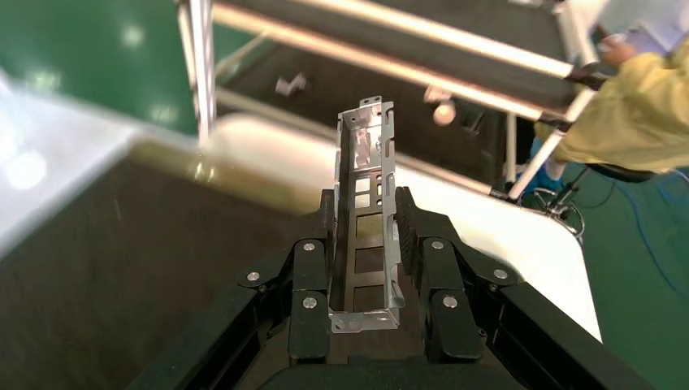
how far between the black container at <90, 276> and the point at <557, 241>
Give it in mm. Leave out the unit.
558
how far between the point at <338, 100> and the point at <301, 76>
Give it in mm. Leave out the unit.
193
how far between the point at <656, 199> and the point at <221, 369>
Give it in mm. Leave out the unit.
3061
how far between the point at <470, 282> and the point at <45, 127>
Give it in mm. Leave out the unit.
637
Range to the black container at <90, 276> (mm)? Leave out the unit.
332
